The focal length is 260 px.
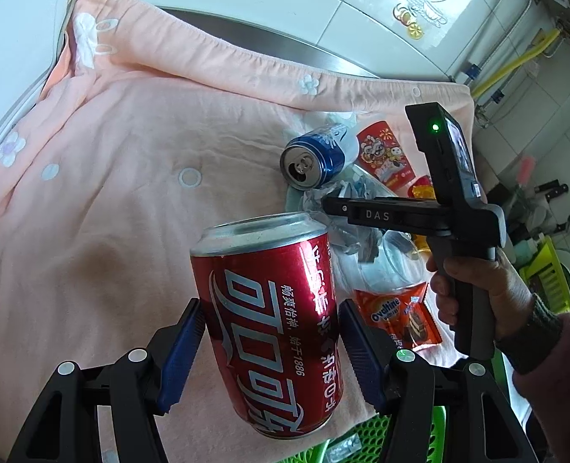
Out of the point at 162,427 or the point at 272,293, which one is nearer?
the point at 272,293

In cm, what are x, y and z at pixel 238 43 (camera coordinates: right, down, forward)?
(-7.2, -30.9, 34.5)

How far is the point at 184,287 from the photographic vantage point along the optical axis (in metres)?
0.187

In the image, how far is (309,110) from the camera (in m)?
0.447

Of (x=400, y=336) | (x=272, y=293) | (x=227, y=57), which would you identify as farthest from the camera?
(x=227, y=57)

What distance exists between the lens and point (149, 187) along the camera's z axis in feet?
0.724

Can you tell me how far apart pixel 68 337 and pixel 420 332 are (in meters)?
0.321

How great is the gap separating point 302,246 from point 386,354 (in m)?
0.049

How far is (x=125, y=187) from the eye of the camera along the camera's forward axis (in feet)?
0.683

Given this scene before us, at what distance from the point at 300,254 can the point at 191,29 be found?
0.404m

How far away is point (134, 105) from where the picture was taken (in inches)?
10.65

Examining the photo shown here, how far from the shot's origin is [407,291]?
0.253 metres

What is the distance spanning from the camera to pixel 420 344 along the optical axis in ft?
0.753

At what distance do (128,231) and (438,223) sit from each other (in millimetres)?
235

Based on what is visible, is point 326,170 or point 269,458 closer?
point 269,458

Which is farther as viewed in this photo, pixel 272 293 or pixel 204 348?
pixel 204 348

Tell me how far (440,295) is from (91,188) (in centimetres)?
32.5

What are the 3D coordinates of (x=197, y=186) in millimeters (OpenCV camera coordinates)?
(-86, -45, 247)

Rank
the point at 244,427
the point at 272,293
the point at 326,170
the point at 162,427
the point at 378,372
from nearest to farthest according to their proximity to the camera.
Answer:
the point at 378,372 → the point at 272,293 → the point at 162,427 → the point at 244,427 → the point at 326,170

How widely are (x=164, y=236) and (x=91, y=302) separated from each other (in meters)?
0.083

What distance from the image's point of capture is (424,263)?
0.349 meters

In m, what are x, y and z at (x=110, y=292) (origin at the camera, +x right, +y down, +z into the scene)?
(-0.127, 0.044, 0.156)

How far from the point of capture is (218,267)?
0.306ft
